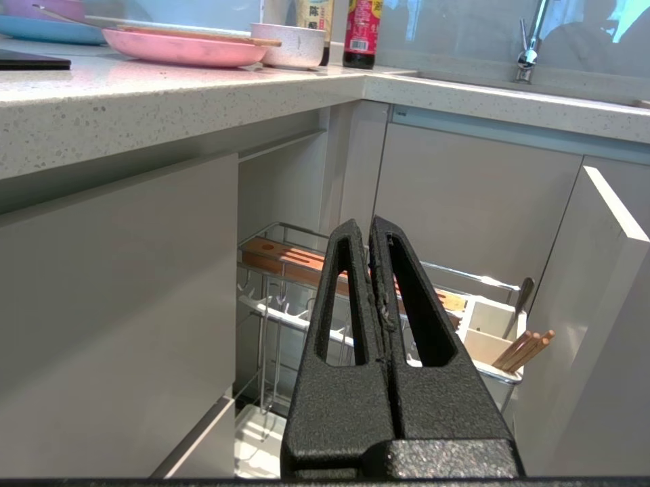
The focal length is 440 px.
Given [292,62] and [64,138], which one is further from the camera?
[292,62]

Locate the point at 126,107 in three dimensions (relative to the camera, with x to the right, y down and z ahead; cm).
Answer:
(-13.7, -9.3, 30.3)

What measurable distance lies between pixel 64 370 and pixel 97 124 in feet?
0.62

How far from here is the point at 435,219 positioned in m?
0.80

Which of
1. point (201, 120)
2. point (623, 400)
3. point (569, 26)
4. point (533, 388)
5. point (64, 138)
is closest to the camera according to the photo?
point (64, 138)

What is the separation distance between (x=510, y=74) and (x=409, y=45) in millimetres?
286

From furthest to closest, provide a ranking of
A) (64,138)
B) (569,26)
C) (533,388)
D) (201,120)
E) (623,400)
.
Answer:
1. (569,26)
2. (623,400)
3. (533,388)
4. (201,120)
5. (64,138)

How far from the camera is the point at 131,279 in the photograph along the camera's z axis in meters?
0.38

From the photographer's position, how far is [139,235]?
1.232 feet

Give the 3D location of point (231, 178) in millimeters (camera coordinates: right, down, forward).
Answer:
(-103, -71, 483)

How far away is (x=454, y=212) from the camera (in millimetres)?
783

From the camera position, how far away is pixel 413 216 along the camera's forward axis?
81.7cm

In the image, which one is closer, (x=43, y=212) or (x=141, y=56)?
(x=43, y=212)

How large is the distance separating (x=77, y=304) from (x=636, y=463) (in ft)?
3.24

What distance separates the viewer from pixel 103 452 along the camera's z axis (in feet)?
1.31

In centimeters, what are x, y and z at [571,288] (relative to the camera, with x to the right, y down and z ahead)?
(28.9, 5.3, 51.4)

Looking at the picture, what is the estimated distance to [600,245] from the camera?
0.44m

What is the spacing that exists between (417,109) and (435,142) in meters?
0.06

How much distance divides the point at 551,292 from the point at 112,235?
1.856 feet

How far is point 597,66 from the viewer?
3.561 ft

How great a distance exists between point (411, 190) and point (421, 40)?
63.8 cm

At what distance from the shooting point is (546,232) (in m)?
0.74
